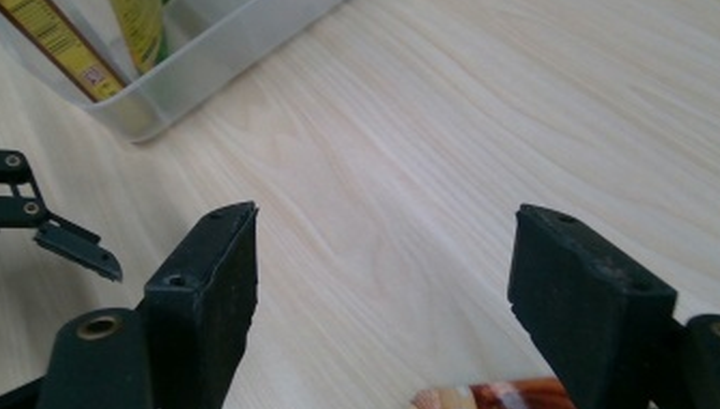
what is distance of pixel <237, 160> to the camera
Report lengths in mm.
295 mm
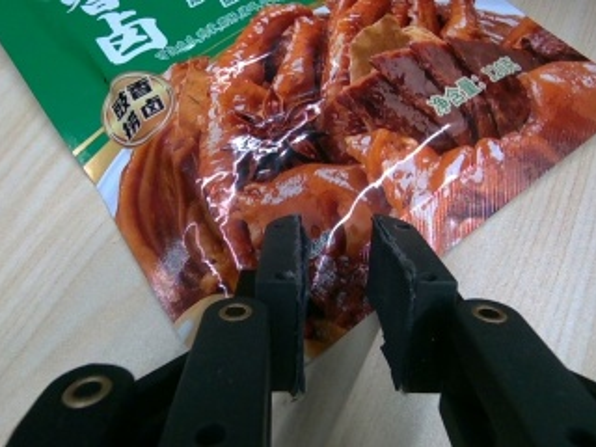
what is distance of pixel <582, 105> to the camera
Report lengths in mm.
133 mm
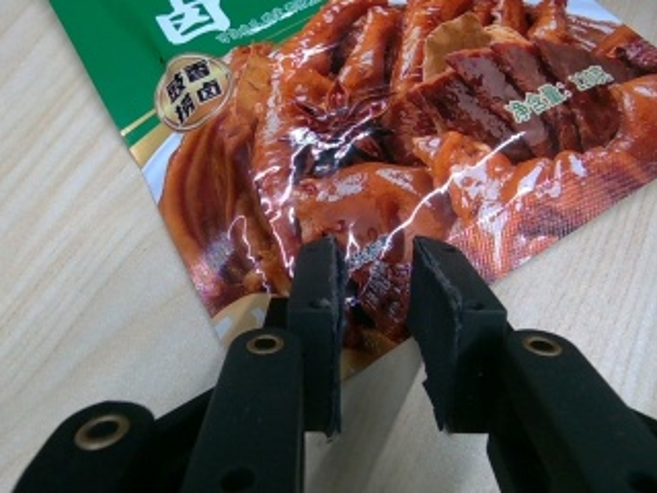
what is distance of pixel <19, 331> to the camera
Report lengths in mm.
111 mm
